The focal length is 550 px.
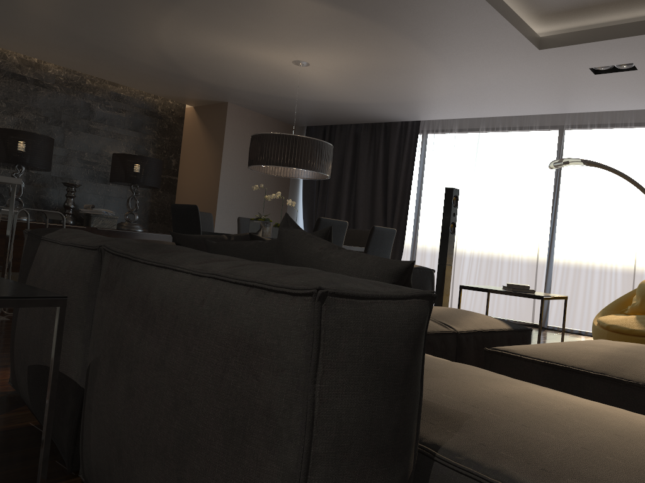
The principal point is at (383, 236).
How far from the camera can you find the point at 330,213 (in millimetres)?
8159

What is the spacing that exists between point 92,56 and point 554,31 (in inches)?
185

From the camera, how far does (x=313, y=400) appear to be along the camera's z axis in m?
0.82

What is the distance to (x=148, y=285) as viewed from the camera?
4.22 ft

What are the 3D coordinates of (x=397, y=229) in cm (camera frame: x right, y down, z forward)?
(20, -9, 767)

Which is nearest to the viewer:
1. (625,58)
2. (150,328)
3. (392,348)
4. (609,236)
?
(392,348)

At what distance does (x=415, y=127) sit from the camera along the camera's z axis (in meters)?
7.67

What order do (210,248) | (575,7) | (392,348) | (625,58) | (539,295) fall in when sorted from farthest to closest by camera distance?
(625,58) > (575,7) > (539,295) > (210,248) > (392,348)

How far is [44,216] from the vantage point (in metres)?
6.51

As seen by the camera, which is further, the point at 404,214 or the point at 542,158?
the point at 404,214

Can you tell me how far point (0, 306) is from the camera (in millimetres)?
1196

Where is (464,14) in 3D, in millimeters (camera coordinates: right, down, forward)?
(585, -1599, 3988)

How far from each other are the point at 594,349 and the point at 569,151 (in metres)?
4.91

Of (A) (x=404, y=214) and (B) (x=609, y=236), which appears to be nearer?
(B) (x=609, y=236)

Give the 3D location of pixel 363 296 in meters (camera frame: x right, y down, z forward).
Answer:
(-0.03, 0.10, 0.87)

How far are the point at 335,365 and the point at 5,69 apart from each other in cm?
698

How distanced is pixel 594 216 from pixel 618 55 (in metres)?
2.45

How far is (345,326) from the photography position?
84 centimetres

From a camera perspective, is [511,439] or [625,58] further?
[625,58]

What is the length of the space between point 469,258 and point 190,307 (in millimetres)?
6369

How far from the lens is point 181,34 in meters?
4.96

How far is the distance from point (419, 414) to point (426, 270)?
2779 mm

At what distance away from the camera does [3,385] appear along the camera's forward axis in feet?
7.88
